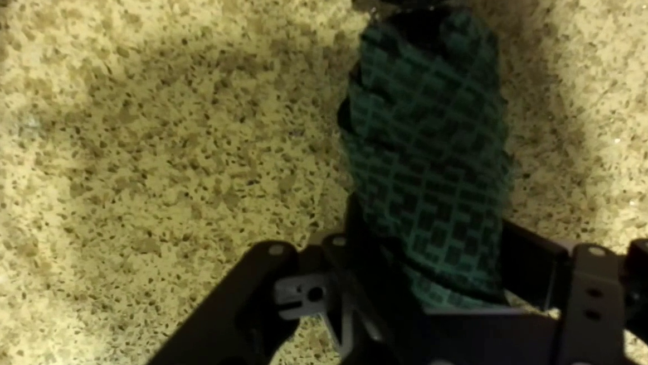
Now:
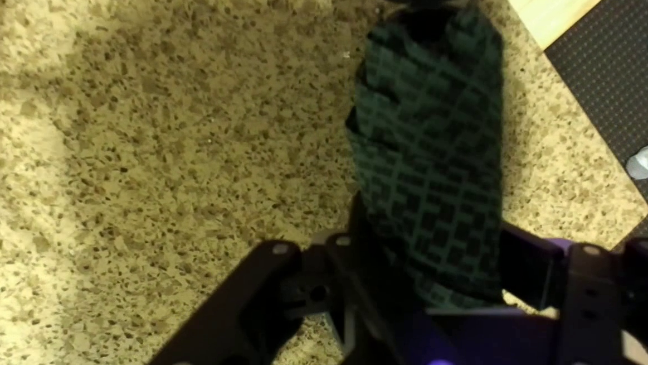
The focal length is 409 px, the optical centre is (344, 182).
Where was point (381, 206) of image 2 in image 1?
moved
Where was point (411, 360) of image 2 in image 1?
on the gripper
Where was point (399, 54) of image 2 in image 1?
moved
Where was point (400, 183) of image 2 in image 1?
moved
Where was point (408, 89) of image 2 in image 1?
moved
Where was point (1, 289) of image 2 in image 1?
hidden
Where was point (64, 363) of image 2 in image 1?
out of view
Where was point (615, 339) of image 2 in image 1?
on the gripper
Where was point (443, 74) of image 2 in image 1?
moved
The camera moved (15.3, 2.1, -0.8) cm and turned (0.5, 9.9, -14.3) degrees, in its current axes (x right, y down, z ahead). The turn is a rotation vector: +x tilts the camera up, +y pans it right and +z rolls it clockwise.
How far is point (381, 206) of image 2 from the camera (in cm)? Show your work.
In image 1: it moved, so can't triangulate
Depth ≈ 13.7 cm
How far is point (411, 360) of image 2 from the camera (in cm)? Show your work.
In image 1: it moves with the camera, so can't triangulate
Depth ≈ 7.2 cm
